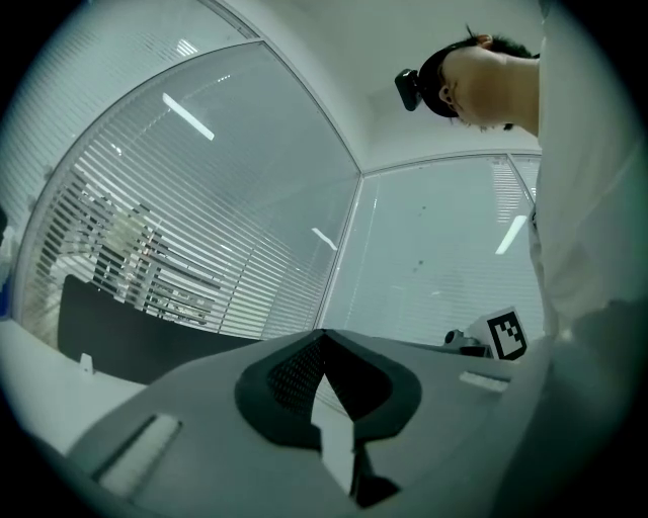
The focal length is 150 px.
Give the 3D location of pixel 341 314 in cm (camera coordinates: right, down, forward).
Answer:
(10.0, 31.5, 78.4)

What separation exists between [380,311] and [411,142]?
4.495 ft

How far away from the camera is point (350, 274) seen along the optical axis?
0.858m

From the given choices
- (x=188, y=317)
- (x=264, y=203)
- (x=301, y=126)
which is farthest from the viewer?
(x=301, y=126)

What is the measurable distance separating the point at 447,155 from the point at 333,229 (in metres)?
0.971

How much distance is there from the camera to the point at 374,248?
84.8 centimetres

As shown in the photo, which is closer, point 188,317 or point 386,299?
point 188,317

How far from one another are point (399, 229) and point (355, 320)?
0.551m

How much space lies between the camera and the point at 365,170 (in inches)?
44.32

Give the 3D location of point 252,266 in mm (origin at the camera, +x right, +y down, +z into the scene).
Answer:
(-268, 42, 551)

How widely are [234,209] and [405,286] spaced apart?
30.91 inches

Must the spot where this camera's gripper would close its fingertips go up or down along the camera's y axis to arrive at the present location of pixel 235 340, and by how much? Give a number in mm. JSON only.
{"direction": "down", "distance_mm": 241}

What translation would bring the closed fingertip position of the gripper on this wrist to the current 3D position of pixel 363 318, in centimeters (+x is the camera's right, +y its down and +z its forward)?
(19.4, 25.8, 60.1)

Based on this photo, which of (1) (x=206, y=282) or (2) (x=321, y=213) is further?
(2) (x=321, y=213)

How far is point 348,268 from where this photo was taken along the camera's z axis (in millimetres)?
883

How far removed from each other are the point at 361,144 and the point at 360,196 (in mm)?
553

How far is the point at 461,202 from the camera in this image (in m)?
0.640

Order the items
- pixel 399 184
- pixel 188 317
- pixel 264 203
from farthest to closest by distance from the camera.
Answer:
pixel 399 184 > pixel 264 203 > pixel 188 317

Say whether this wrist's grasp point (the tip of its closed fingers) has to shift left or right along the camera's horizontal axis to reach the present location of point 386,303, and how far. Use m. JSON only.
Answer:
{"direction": "right", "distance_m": 0.294}

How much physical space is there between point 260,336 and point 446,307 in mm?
790

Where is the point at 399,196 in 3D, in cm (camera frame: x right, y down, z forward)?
(49.4, -38.1, 89.4)

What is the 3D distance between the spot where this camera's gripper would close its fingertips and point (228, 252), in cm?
50.0

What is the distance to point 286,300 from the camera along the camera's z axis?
0.678 metres

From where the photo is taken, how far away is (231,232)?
48.1cm

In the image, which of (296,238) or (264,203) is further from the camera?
(296,238)

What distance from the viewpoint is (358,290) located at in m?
0.789

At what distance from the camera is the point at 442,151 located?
0.820m
